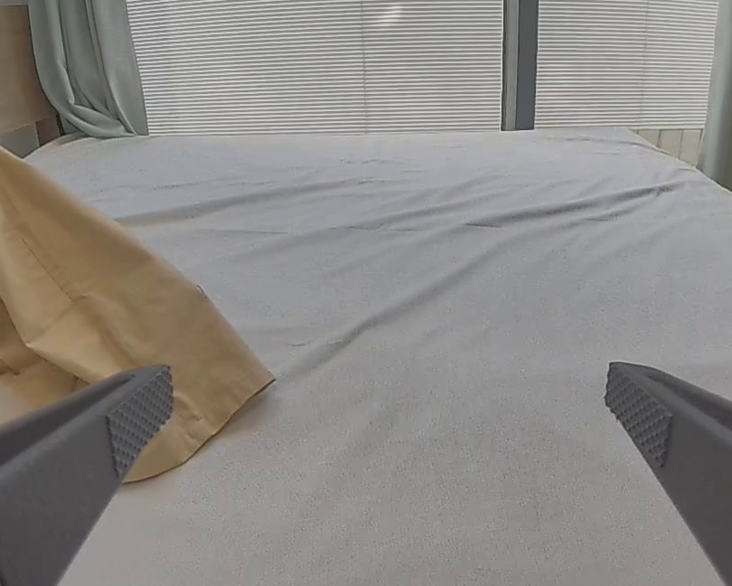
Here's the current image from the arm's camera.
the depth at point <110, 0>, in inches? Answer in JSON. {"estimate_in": 46.9}
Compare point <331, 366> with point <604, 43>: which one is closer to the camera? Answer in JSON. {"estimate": "point <331, 366>"}
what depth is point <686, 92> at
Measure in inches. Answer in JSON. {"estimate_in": 51.3}
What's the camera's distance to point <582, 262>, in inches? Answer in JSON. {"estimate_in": 27.6}
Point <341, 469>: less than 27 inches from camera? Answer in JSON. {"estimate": true}
